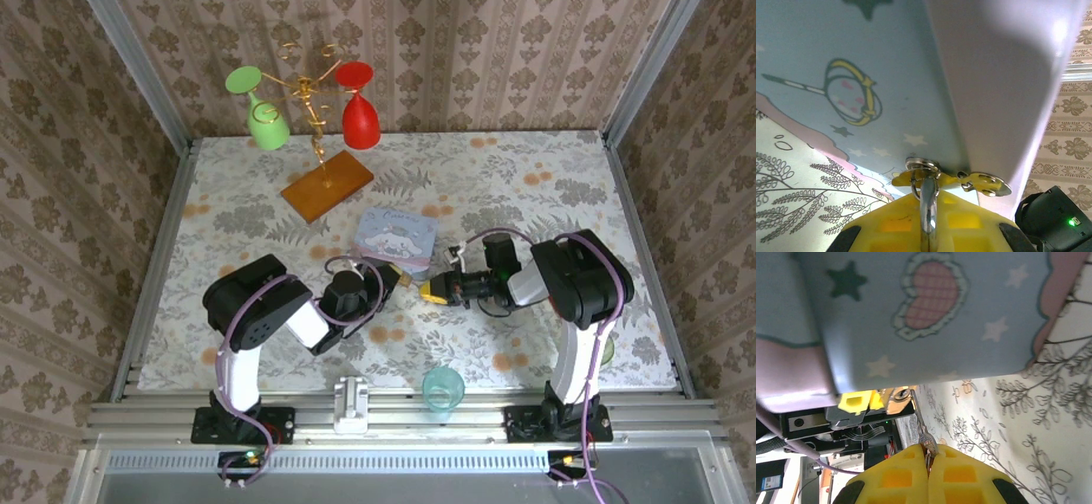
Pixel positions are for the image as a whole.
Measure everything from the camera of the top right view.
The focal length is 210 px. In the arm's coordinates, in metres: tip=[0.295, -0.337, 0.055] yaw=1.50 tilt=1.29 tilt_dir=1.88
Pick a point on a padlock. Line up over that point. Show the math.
Padlock: at (944, 182)
Where the gripper would land: (859, 191)
Gap right in the image ~ -0.006 m, after correcting for the viewing angle (in raw pixels, the point is right of the landing spot)
Gap up in the image ~ 0.012 m
Image right, in the arm's axes = (cos(yaw), sin(yaw)) = (cos(1.50), sin(1.50)) = (0.071, 0.997)
Image up, in the arm's axes = (-sin(yaw), cos(yaw)) = (-0.997, 0.071)
Move = gap right * image right + gap up * image up = -0.006 * (0.071, 0.997) + 0.012 * (-0.997, 0.071) = (-0.012, -0.005) m
New position = tip + move = (0.295, -0.337) + (-0.012, -0.005) = (0.283, -0.342) m
Distance to move = sqrt((-0.012)**2 + (-0.005)**2) = 0.013 m
Lined up already (within 0.02 m)? 0.013 < 0.02, so yes
